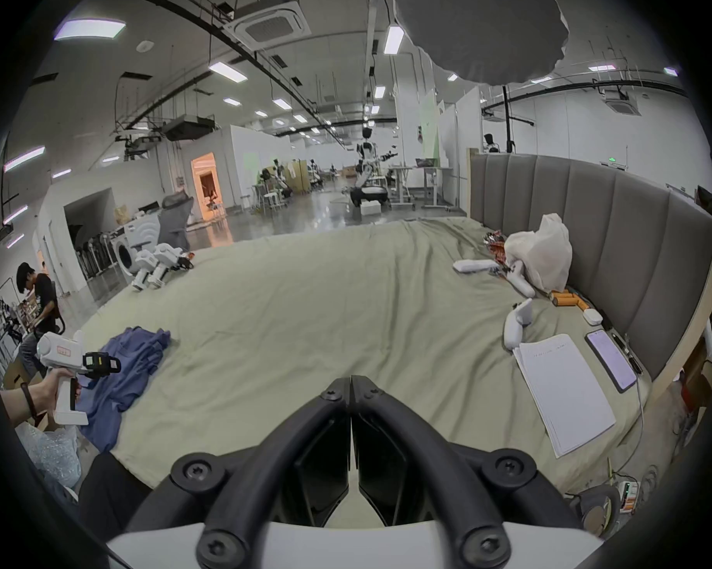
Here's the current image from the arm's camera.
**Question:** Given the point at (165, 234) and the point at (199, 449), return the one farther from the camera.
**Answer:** The point at (165, 234)

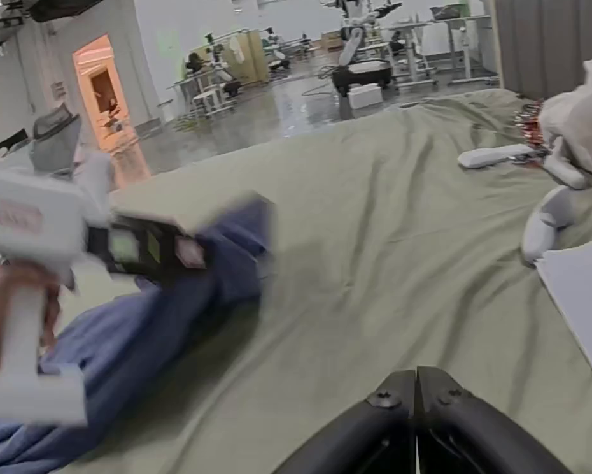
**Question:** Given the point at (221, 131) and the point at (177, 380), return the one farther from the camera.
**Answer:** The point at (221, 131)

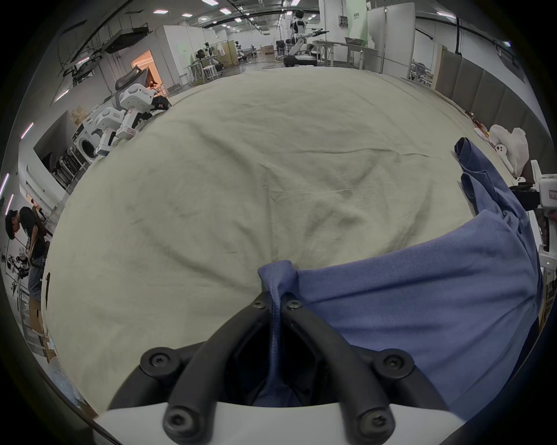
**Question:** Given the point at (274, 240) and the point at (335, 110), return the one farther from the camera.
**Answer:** The point at (335, 110)

